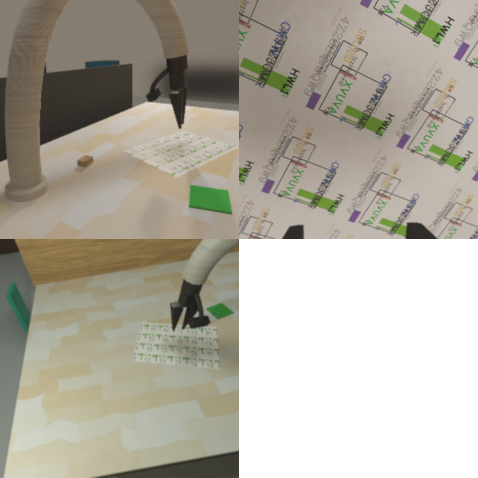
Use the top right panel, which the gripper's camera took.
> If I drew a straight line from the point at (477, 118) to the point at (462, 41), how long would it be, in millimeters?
approx. 43 mm
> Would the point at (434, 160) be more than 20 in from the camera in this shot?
no
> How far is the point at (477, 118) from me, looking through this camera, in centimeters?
approx. 18.5 cm
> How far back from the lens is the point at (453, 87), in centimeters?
approx. 17.5 cm
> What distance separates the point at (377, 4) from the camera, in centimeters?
approx. 15.0 cm
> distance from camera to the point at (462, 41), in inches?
approx. 6.5 in
